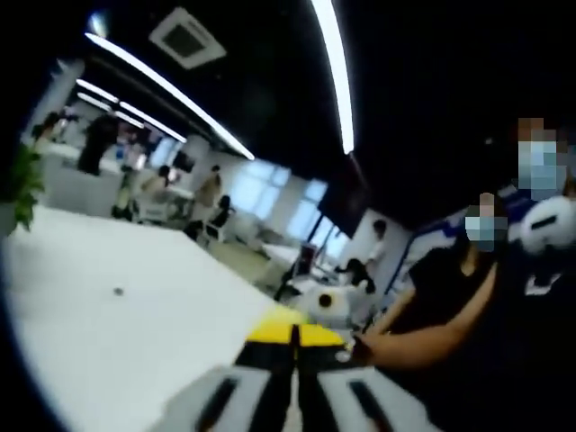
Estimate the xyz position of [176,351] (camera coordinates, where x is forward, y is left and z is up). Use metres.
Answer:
(0.319, 0.287, -0.285)

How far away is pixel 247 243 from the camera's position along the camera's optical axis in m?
4.654

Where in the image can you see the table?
[99,333]

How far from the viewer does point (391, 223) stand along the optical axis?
4034mm

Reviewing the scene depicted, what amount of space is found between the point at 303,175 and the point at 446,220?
3.488 metres

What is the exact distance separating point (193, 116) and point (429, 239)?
620.0 centimetres

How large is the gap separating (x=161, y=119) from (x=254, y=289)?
5.588 m

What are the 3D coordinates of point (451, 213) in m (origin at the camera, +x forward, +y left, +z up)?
(2.250, -2.478, 0.305)

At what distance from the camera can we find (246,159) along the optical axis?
5.021 m

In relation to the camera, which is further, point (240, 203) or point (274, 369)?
point (240, 203)

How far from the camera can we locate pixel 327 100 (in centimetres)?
220.8

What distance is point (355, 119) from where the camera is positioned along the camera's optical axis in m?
2.225

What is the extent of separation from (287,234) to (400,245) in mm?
2707

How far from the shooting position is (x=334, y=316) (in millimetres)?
266

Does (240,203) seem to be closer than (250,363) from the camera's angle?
No

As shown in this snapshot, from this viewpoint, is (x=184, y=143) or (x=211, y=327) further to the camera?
(x=184, y=143)

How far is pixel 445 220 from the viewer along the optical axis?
7.893 feet

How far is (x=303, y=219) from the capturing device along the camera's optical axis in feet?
14.908
